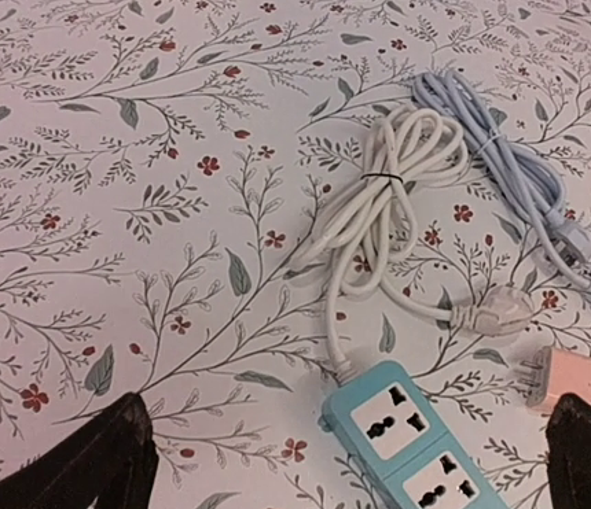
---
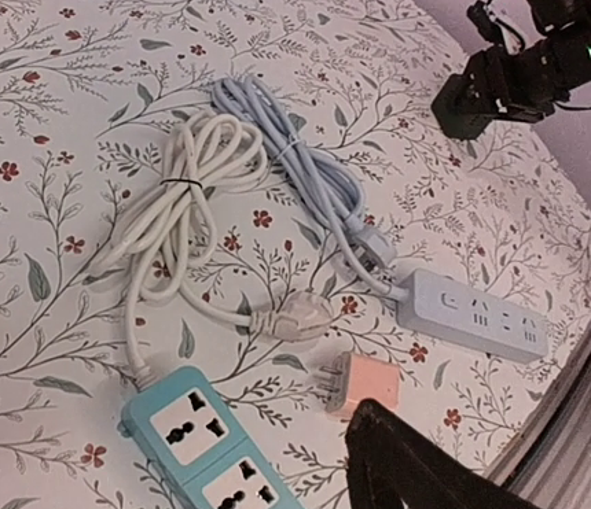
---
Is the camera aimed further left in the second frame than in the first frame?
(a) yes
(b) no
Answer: b
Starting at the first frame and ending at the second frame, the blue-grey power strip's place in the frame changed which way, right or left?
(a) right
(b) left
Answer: b
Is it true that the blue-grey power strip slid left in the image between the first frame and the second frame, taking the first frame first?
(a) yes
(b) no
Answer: a
